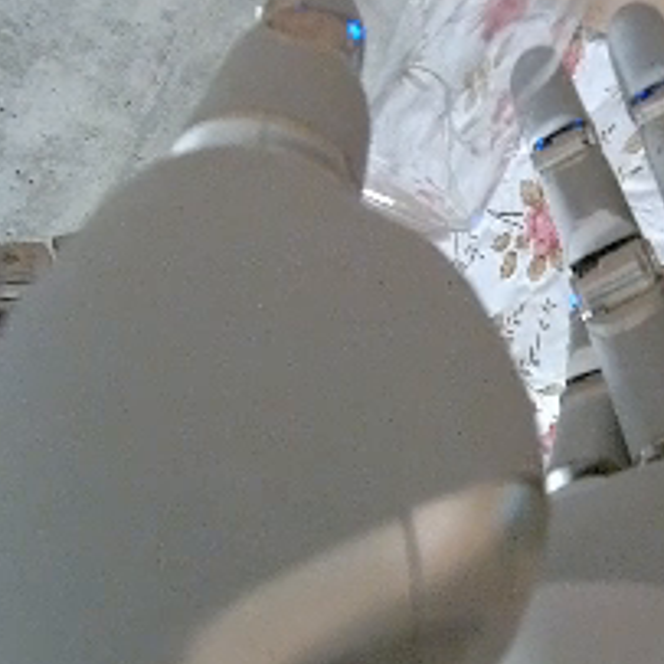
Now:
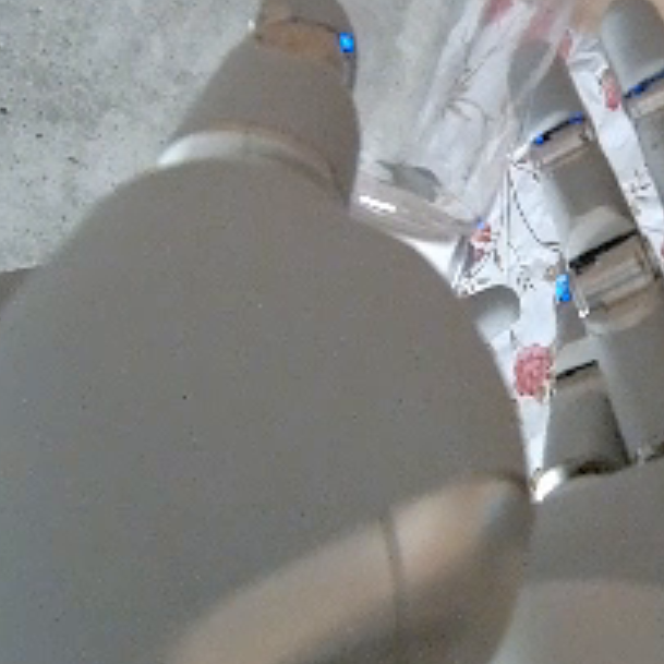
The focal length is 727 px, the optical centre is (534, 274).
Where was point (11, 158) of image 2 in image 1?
out of view
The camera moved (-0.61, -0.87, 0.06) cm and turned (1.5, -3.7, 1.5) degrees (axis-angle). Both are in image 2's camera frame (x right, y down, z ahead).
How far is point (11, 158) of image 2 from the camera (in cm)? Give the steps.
Match in image 1: out of view, so can't triangulate
Depth ≈ 67.5 cm
